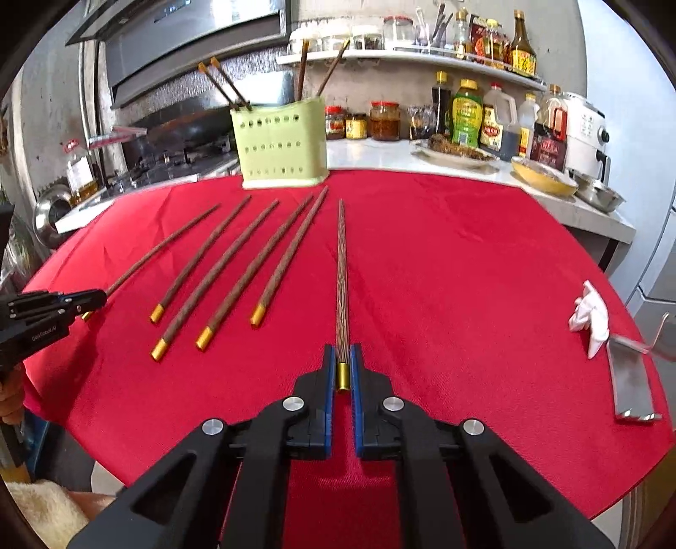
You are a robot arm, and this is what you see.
Depth reading at the spot at (x=400, y=122)?
Options: 66.6 centimeters | 135.0 centimeters
66.6 centimeters

From the camera's point of view, how much farther is the spot at (x=375, y=165) than the spot at (x=409, y=399)?
Options: 33.4 centimeters | 62.5 centimeters | 9.5 centimeters | 17.8 centimeters
33.4 centimeters

For the log: distance between the spot at (x=400, y=122) and the spot at (x=322, y=202)?
Options: 56.8 centimeters | 26.9 centimeters | 12.7 centimeters
56.8 centimeters

